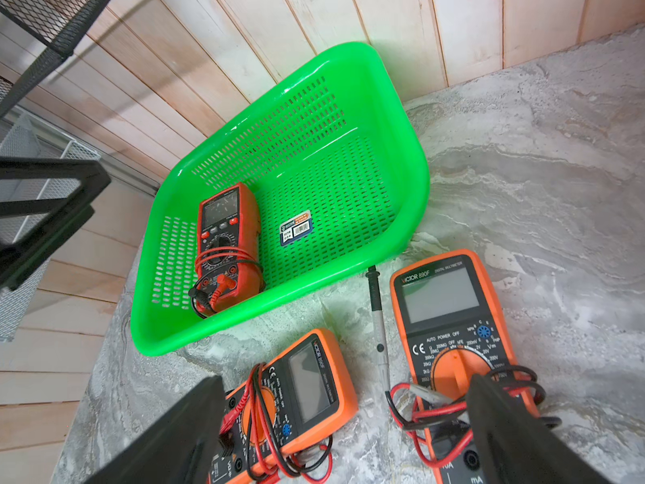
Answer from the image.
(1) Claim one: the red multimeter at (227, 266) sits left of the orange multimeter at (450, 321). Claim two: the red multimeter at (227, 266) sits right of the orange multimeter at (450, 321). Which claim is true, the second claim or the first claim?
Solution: the first claim
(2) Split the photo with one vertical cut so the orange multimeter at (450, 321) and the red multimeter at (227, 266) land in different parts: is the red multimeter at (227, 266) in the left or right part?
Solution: left
